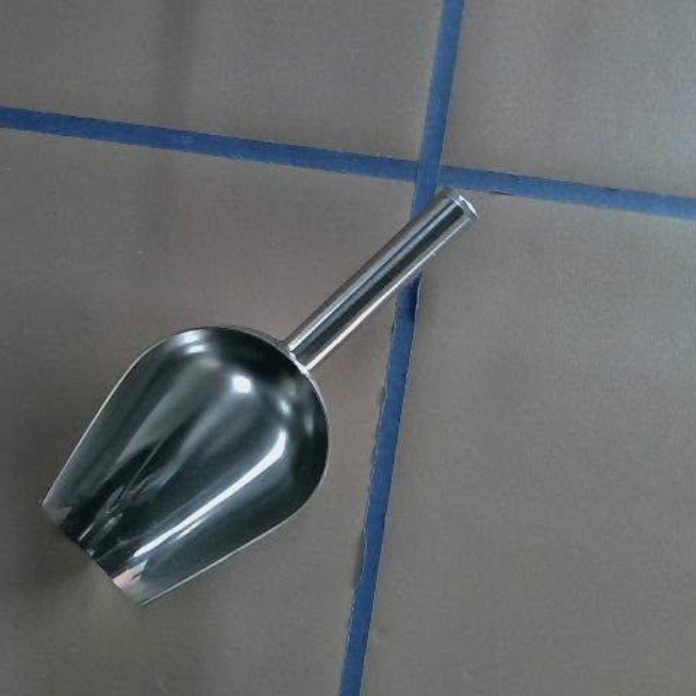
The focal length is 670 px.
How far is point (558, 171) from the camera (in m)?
0.324
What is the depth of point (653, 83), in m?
0.321
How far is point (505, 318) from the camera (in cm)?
32.8
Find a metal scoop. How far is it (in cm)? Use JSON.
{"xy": [203, 448], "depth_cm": 30.3}
